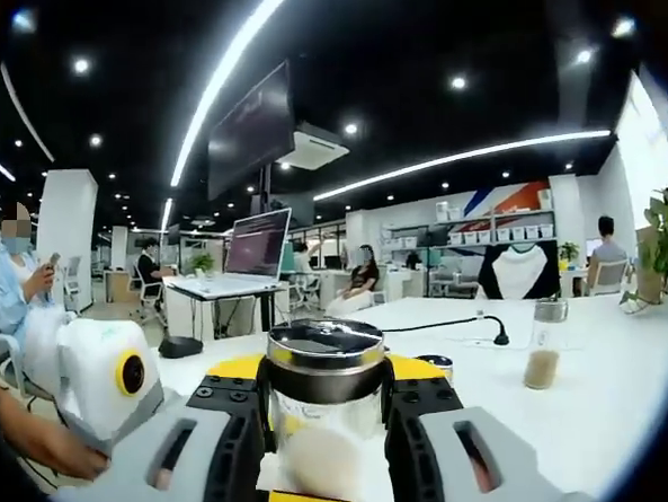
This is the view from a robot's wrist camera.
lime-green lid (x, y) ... Not found
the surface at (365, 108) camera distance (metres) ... 2.66
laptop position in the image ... (255, 251)
